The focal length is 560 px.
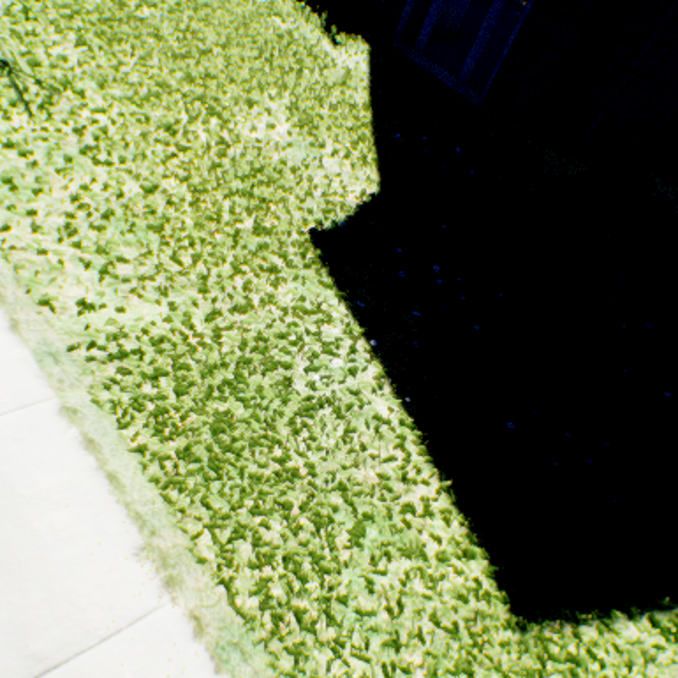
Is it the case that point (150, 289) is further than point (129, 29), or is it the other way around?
point (129, 29)

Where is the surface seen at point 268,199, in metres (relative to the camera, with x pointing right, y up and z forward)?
(-0.92, 1.75, 7.35)

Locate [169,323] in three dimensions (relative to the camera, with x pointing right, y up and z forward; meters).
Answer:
(-1.60, 0.13, 5.28)

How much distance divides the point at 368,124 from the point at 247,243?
4.11 meters

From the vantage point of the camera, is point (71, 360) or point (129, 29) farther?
point (129, 29)

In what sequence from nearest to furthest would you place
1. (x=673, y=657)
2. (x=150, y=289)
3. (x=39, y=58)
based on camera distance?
(x=673, y=657) → (x=150, y=289) → (x=39, y=58)

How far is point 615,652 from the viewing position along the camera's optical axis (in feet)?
14.1

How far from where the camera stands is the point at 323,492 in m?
4.49

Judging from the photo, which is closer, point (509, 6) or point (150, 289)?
point (150, 289)

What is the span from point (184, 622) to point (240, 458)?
1354 millimetres

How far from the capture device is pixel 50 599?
314 cm

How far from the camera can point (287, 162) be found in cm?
819

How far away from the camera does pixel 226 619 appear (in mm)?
3422

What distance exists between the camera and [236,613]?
3522 millimetres

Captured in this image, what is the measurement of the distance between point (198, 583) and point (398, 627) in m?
1.47

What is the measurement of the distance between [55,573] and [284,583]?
146 cm

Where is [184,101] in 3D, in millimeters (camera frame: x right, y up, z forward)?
(-2310, 3472, 8552)

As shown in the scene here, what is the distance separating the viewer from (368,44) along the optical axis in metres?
11.7

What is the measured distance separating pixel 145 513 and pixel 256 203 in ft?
14.8

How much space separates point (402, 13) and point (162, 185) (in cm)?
746

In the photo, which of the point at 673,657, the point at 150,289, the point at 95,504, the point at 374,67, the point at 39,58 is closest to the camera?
the point at 95,504

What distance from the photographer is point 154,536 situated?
364 centimetres

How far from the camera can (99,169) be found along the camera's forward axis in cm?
674
